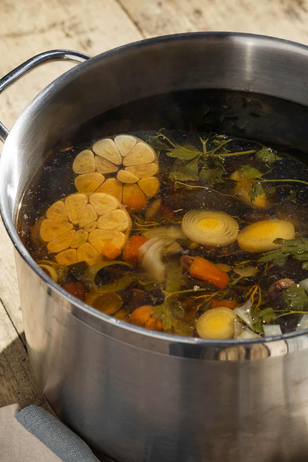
Estimate how far from the lens the orange carrot piece at column 209, row 272 is. (in millimeters) Digits only. Answer: 513
